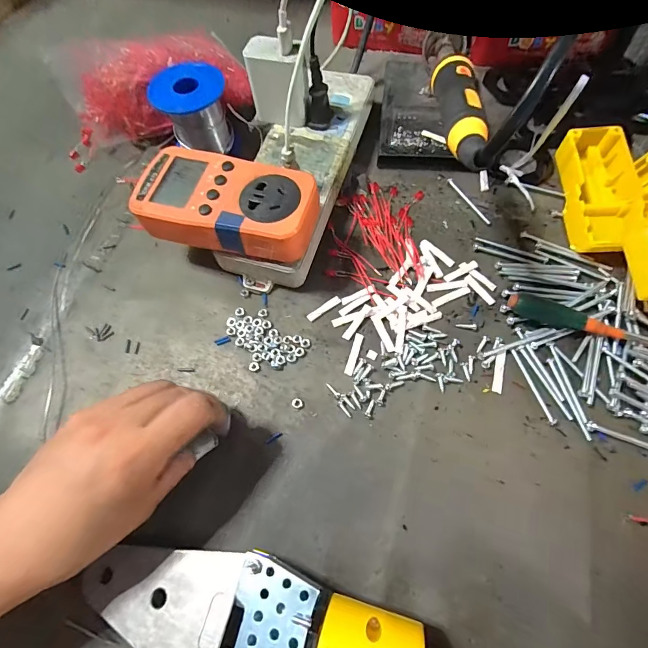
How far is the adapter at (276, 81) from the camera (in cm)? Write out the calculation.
Edge pixels: (275, 37), (293, 127)
True size ≈ 7.7 cm
Size in pixels = sqrt((293 - 275)^2 + (127 - 37)^2) = 92 px
Focal length ≈ 370 px
Depth = focal length * true size / size in pixels = 370 * 7.7 / 92 = 31.0 cm
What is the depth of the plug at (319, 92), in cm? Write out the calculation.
Edge pixels: (317, 56), (313, 129)
True size ≈ 6.1 cm
Size in pixels = sqrt((317 - 313)^2 + (129 - 56)^2) = 73 px
Depth = focal length * true size / size in pixels = 370 * 6.1 / 73 = 30.9 cm
